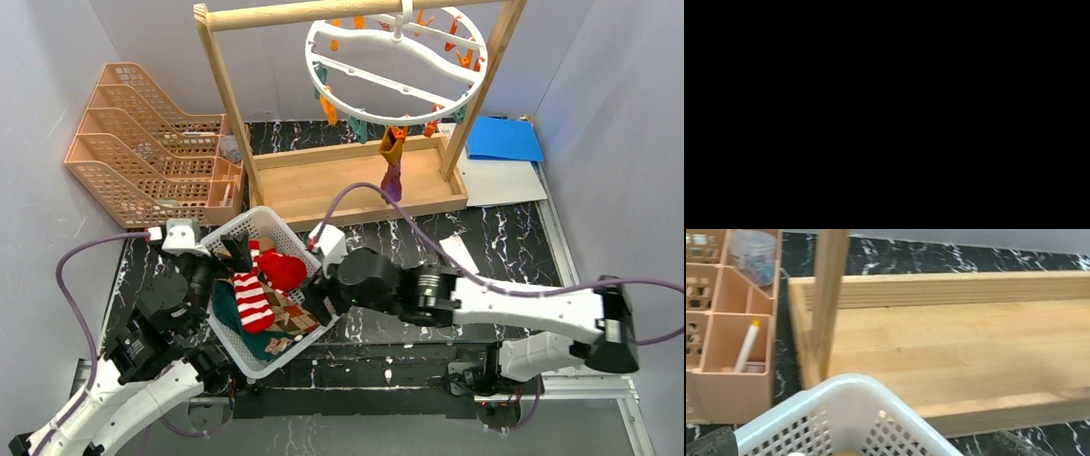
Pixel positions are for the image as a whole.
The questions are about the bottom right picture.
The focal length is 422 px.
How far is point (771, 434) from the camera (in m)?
0.352
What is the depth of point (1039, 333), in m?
0.625
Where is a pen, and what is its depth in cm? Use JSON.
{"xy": [747, 343], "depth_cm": 44.9}
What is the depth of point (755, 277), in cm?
52.8
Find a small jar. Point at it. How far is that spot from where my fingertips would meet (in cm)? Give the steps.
Where the fingertips would meet: at (861, 439), depth ≈ 14.9 cm
Small jar: at (753, 254), depth ≈ 51.7 cm
Forward = object depth - fingertip depth = 51.7 - 14.9 = 36.8 cm
Right of the fingertips ≈ -14.0 cm
Down from the fingertips ≈ -18.4 cm
Distance = √(forward² + right² + down²) = √(36.8² + (-14.0)² + (-18.4)²) = 43.5 cm
